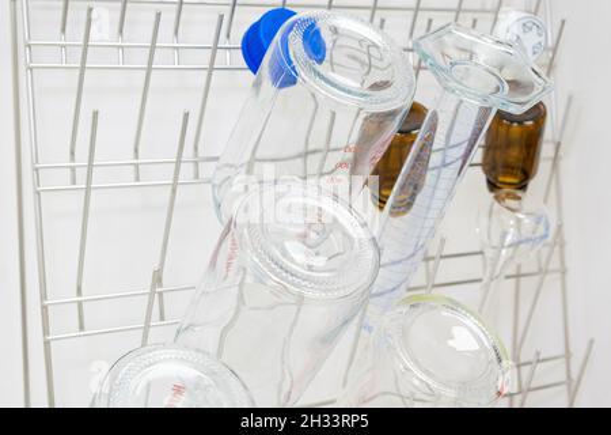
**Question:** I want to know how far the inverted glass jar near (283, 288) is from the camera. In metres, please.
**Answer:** 0.614 metres

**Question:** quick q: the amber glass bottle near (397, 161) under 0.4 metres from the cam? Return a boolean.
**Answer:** false

